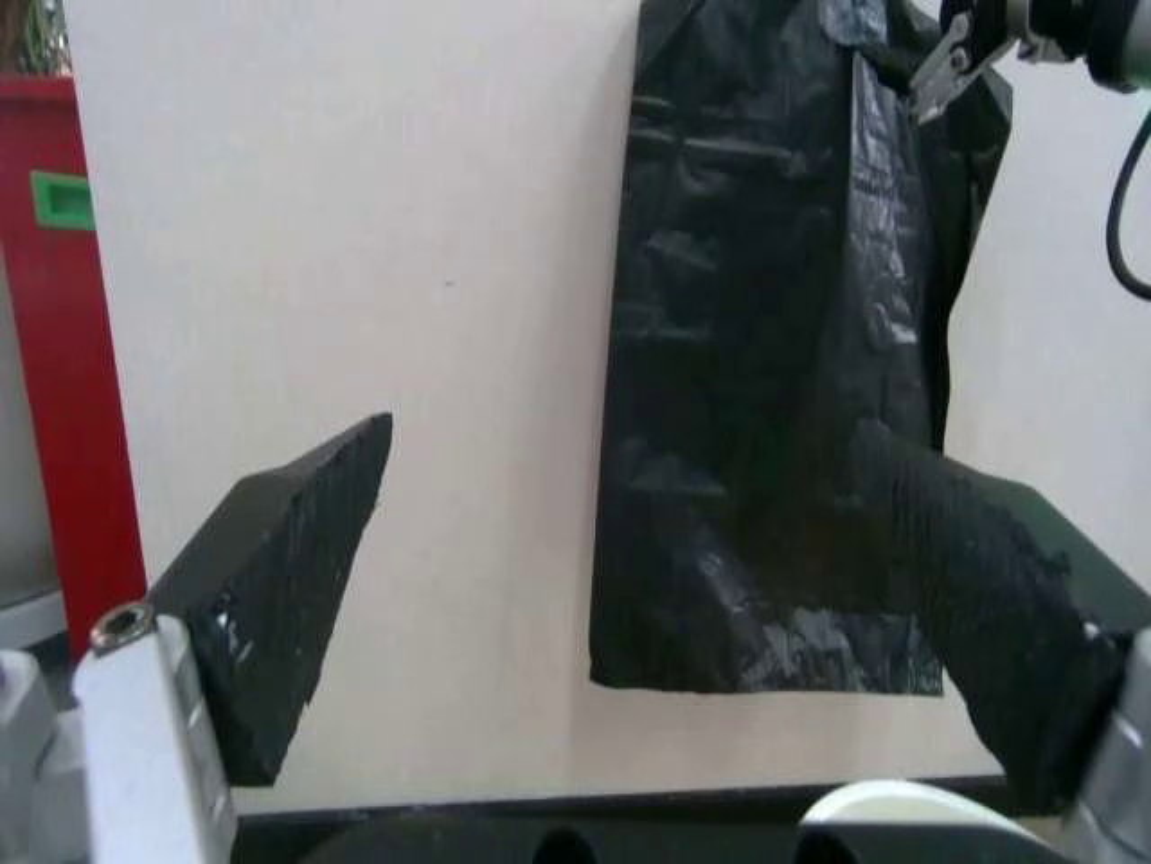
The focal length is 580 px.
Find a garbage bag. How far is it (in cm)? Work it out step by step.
Position in the image: (801, 224)
Edge pixels: (612, 329), (947, 362)
Size in pixels = sqrt((947 - 612)**2 + (362 - 329)**2) = 337 px
Actual size ~ 29.3 cm
Depth = focal length * actual size / size in pixels = 580 * 29.3 / 337 = 50.4 cm
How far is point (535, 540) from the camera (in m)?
0.579
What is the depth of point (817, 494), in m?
0.496
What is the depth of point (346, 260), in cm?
48.6
